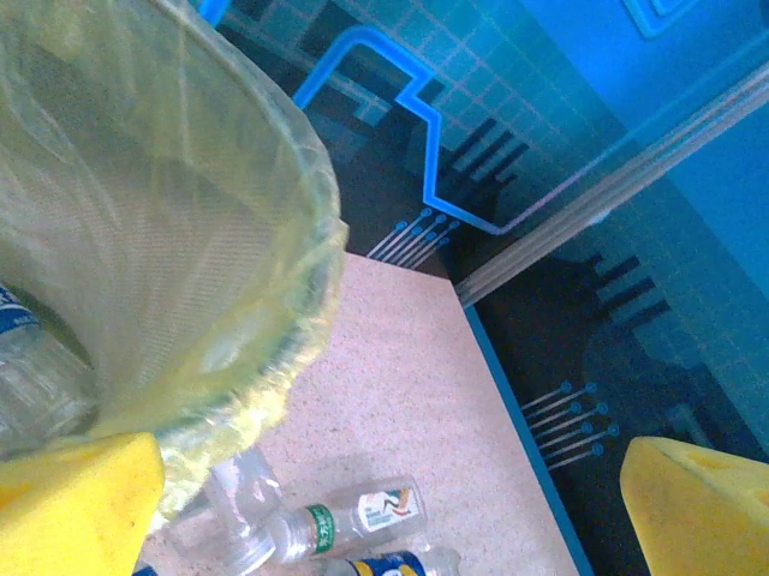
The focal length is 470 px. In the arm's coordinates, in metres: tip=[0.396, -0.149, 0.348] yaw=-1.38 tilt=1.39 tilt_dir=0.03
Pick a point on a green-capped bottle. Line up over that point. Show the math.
Green-capped bottle: at (355, 514)
Where the gripper would land: below the image
Offset right in the image: about 0.203 m
Offset up in the image: about 0.134 m
Image right, in the arm's axes = (cos(yaw), sin(yaw)) = (cos(-1.38), sin(-1.38)) = (0.190, -0.982)
Image up, in the arm's axes = (-sin(yaw), cos(yaw)) = (0.982, 0.190)
Move = offset right * image right + offset up * image up = 0.203 * (0.190, -0.982) + 0.134 * (0.982, 0.190) = (0.170, -0.174) m
Goal = tip + move = (0.396, -0.149) + (0.170, -0.174) = (0.566, -0.323) m
Distance to move = sqrt(0.170^2 + (-0.174)^2) = 0.243 m
Already lined up (within 0.02 m)? 0.243 >= 0.02, so no
